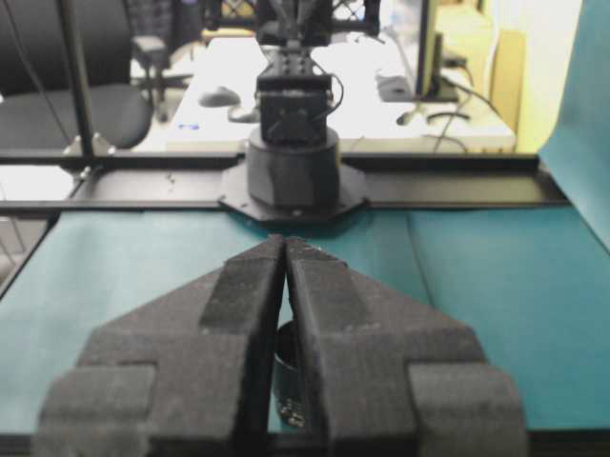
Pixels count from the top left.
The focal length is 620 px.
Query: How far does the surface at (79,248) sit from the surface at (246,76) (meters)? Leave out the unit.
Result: 0.827
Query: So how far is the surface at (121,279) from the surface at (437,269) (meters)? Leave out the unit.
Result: 0.273
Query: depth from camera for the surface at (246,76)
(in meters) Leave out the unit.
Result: 1.319
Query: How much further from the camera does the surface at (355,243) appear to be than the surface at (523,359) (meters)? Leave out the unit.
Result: 0.138
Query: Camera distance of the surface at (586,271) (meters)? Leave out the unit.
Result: 0.540
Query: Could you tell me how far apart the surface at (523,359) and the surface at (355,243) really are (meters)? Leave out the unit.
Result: 0.193
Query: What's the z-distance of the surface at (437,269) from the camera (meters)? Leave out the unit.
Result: 0.543
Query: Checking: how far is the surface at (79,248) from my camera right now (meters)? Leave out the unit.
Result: 0.576
